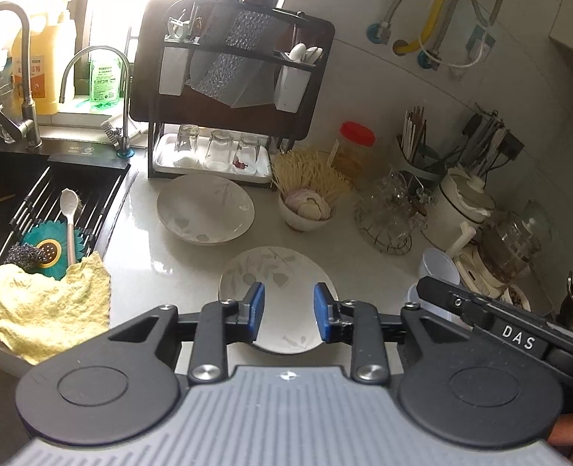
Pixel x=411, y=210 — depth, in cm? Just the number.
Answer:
55.1
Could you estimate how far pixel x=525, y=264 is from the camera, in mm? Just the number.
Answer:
551
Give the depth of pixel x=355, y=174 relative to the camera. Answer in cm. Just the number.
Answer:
71.0
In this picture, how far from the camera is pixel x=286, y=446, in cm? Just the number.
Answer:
4.0
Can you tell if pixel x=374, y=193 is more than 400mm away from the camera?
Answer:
Yes.
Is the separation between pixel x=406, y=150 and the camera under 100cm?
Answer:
Yes.
